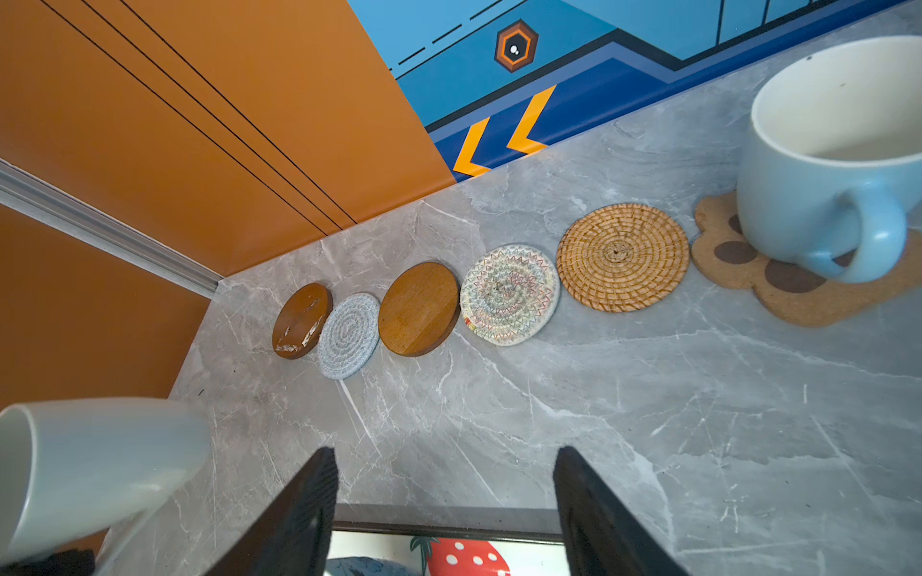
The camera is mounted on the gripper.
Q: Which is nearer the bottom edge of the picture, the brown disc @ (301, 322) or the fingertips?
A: The fingertips.
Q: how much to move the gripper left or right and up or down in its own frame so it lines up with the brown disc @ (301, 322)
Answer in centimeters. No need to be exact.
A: Left 21cm, down 17cm.
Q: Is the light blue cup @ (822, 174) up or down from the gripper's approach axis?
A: Up.
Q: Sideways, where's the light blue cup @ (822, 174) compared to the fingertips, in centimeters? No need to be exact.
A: Right 18cm.
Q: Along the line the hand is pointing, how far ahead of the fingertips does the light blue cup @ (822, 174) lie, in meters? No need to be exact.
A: 0.10m.
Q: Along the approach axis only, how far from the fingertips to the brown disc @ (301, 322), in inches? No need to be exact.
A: 13in.
